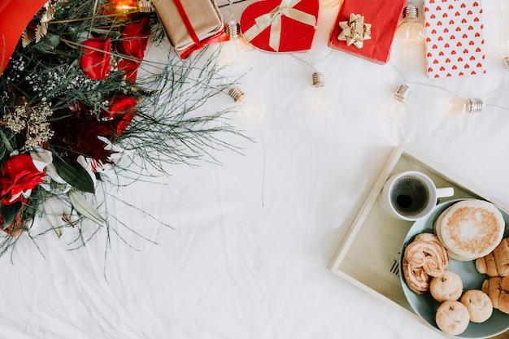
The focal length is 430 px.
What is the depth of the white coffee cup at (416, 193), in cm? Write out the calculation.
Opposite edges: (380, 194), (453, 194)
Physical size ≈ 14.8 cm
Size in pixels = 453 - 380 = 73 px
Distance = focal length × physical size / size in pixels = 430 × 14.8 / 73 = 87.2 cm
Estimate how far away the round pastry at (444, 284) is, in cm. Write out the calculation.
Opposite edges: (429, 286), (463, 286)
Physical size ≈ 6.8 cm
Size in pixels = 463 - 429 = 34 px
Distance = focal length × physical size / size in pixels = 430 × 6.8 / 34 = 86.0 cm
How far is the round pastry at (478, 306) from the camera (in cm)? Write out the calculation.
Opposite edges: (468, 290), (483, 322)
Physical size ≈ 7.1 cm
Size in pixels = √((483 - 468)² + (322 - 290)²) = 35 px
Distance = focal length × physical size / size in pixels = 430 × 7.1 / 35 = 87.2 cm
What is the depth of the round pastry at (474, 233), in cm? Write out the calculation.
Opposite edges: (435, 230), (504, 230)
Physical size ≈ 13.8 cm
Size in pixels = 504 - 435 = 69 px
Distance = focal length × physical size / size in pixels = 430 × 13.8 / 69 = 86.0 cm
